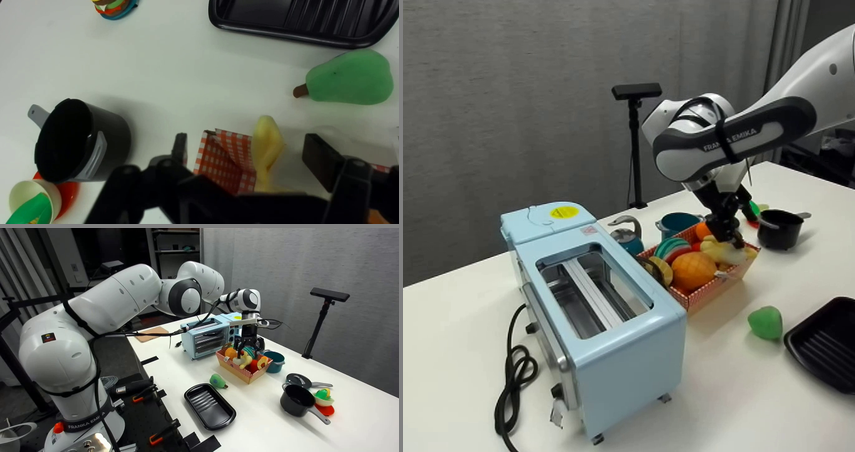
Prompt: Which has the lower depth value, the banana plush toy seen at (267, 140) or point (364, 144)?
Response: The banana plush toy seen at (267, 140).

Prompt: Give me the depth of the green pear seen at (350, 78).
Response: Roughly 251 mm.

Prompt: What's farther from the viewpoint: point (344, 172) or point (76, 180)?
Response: Point (76, 180).

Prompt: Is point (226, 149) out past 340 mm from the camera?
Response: No.

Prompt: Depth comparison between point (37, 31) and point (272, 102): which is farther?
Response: Point (37, 31).

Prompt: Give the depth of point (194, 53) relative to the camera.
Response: Roughly 386 mm.

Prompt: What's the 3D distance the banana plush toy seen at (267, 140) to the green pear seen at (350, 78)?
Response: Roughly 135 mm.

